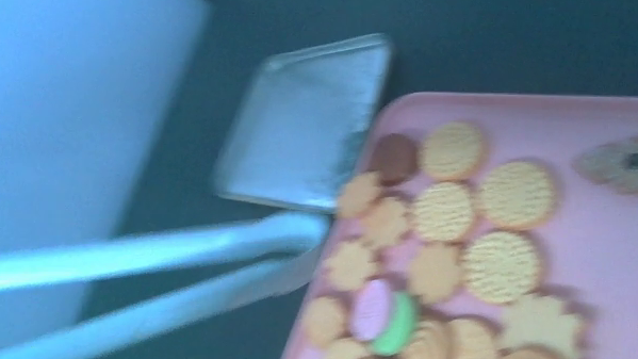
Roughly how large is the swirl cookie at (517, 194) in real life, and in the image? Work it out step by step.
Physical size ≈ 4.6 cm
Opposite edges: (517, 161), (517, 229)
Size in the image = 229 - 161 = 68 px
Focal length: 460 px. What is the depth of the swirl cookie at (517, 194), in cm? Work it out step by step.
Distance = focal length × physical size / size in the image = 460 × 4.6 / 68 = 31.1 cm
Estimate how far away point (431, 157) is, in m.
0.35
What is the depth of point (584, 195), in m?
0.28
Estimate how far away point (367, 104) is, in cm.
42.7
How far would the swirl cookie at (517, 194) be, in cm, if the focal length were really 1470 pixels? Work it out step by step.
Distance = focal length × physical size / size in the image = 1470 × 4.6 / 68 = 99.4 cm
